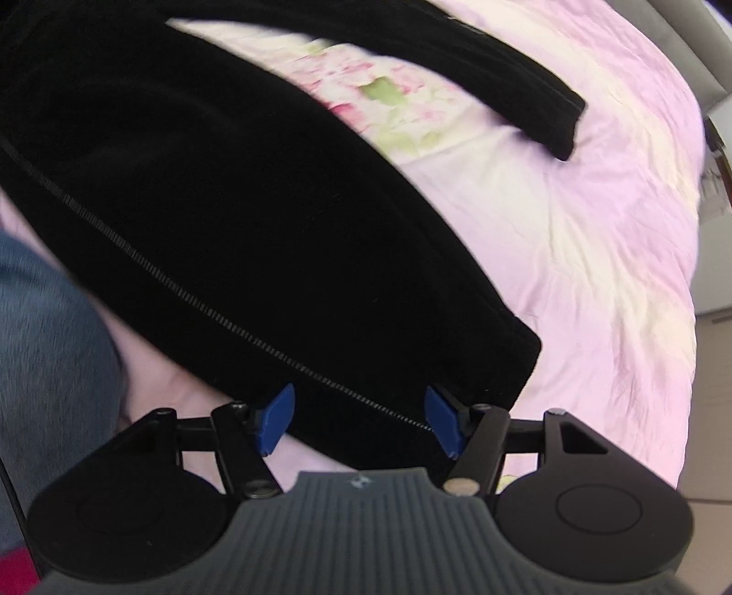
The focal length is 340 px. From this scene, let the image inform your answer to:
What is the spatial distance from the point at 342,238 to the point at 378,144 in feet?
0.31

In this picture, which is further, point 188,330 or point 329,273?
point 329,273

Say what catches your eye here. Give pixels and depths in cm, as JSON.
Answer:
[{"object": "bed", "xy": [617, 206], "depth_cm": 35.9}]

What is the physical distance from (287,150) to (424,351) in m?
0.18

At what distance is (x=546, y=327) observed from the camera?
281 millimetres

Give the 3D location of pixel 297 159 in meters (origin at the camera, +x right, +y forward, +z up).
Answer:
(-0.048, 0.230, 0.107)

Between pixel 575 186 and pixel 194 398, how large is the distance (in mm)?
443

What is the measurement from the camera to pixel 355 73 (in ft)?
0.85

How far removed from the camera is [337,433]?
0.702 feet

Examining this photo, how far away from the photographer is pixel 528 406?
0.832ft

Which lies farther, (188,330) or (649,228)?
(649,228)

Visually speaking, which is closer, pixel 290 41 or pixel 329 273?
pixel 329 273

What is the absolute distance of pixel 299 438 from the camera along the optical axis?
0.21 m

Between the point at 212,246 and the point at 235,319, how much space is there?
5.0cm

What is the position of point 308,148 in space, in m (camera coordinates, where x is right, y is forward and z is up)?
(-0.042, 0.234, 0.118)

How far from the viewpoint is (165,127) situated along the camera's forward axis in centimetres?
20.1

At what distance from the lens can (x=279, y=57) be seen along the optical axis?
0.25 m

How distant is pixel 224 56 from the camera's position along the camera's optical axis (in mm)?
225
